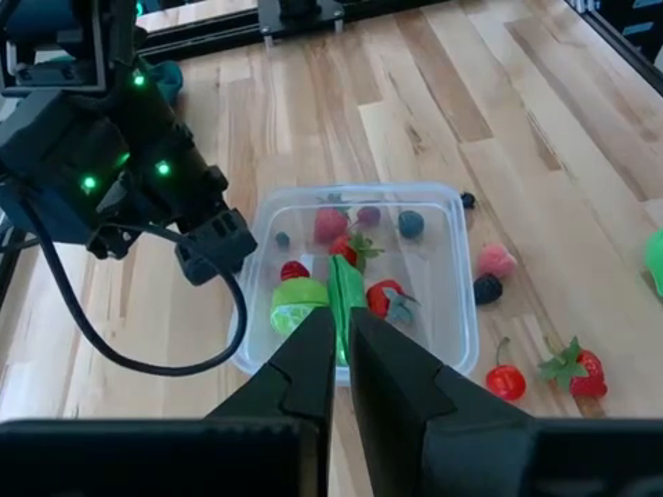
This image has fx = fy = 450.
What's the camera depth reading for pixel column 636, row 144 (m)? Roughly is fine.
~0.48 m
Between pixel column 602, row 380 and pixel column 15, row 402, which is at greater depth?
pixel column 15, row 402
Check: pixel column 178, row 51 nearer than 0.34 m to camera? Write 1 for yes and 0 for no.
0
